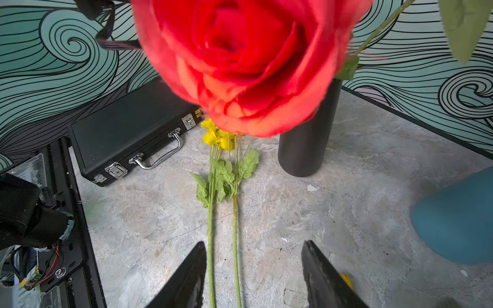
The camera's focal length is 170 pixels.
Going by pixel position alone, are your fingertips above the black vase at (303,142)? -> no
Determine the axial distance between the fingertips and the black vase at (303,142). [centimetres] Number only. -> 22
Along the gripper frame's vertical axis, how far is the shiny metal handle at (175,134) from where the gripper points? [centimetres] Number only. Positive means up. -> -7
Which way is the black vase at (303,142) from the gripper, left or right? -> right
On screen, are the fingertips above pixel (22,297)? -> yes
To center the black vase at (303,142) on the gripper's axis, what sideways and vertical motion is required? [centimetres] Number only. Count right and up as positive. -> (9, -3)
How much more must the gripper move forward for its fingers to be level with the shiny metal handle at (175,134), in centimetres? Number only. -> 36
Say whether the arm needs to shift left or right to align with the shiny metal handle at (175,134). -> left
